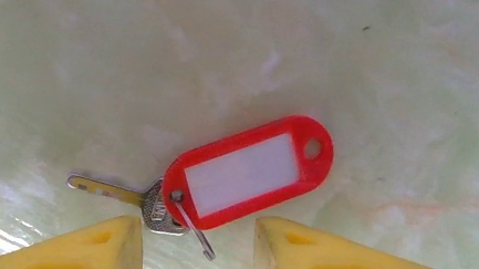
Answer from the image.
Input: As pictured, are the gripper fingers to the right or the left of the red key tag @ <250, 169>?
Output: left
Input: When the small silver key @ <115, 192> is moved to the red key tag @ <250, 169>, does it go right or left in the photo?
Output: right
